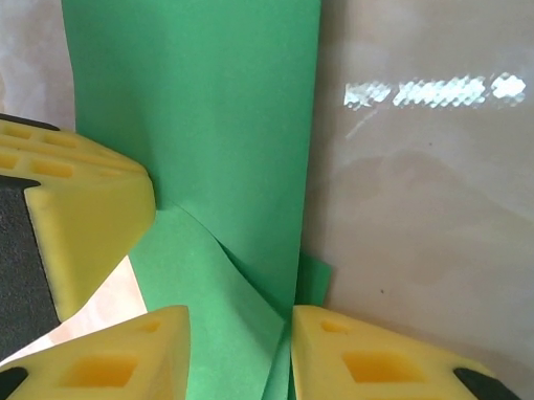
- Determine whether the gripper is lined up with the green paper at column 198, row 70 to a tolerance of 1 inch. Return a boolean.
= false
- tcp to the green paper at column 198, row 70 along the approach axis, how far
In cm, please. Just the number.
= 3.5
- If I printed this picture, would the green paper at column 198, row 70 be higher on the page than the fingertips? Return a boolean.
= true
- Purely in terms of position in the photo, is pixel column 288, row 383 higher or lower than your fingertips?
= lower
